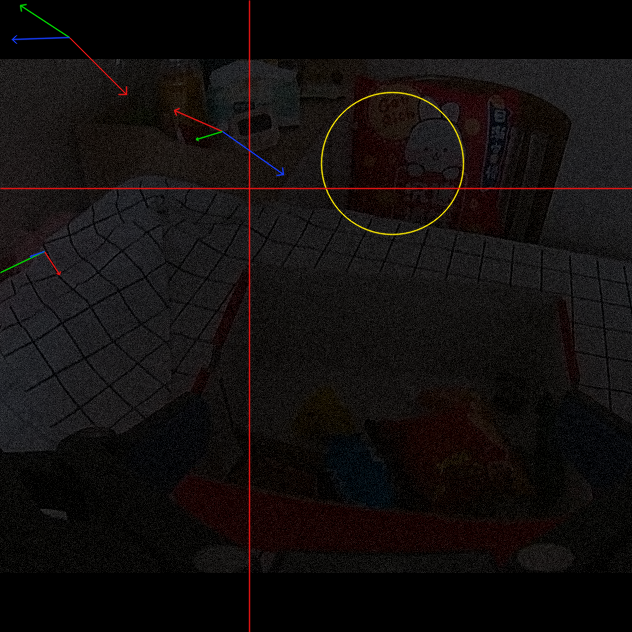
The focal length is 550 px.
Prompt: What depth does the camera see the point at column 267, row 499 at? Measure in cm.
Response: around 31.7 cm

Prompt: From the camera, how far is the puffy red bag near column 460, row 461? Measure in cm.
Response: around 34.3 cm

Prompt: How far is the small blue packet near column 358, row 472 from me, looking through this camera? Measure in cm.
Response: around 36.6 cm

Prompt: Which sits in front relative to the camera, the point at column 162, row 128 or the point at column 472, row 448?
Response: the point at column 472, row 448

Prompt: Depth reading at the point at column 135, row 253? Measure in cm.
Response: around 60.8 cm

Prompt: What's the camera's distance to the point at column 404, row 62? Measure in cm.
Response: around 112.8 cm

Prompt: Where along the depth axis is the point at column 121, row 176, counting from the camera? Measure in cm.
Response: around 78.3 cm

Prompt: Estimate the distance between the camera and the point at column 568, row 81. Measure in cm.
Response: around 103.5 cm

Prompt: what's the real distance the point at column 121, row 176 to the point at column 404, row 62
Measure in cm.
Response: around 69.9 cm

